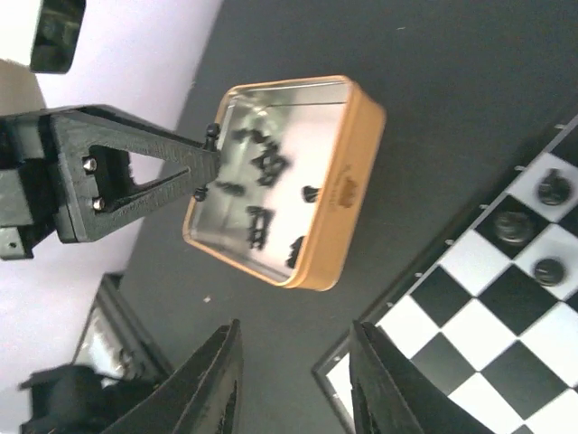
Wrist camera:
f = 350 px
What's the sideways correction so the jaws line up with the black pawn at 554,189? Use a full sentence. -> The left/right gap between the gripper fingers and the black pawn at 554,189 measures 6.0 in right.
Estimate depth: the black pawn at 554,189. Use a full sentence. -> The black pawn at 554,189 is at a depth of 8.0 in.
